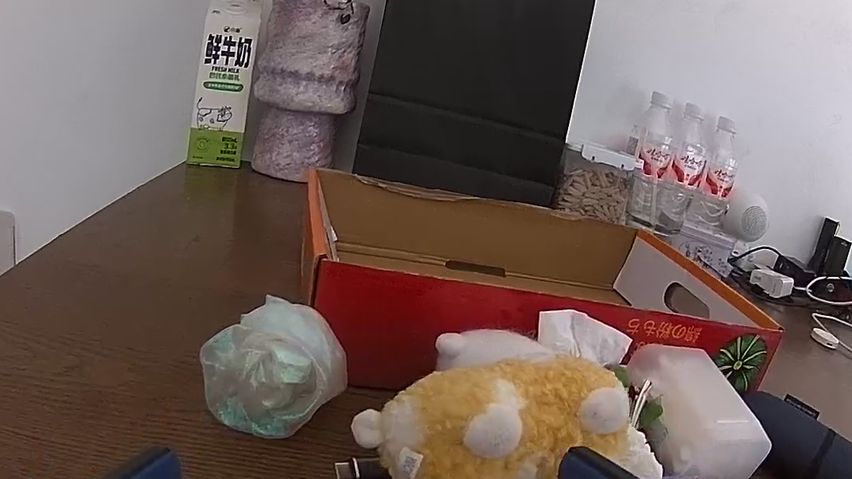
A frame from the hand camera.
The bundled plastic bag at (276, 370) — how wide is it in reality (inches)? 2.7
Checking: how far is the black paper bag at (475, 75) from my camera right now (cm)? 68.2
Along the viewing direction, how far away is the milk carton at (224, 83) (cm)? 71.2
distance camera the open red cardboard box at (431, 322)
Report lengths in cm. 30.9
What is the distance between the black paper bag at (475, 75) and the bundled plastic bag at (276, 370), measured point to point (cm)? 55.5
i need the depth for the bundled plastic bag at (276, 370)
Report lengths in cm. 25.2
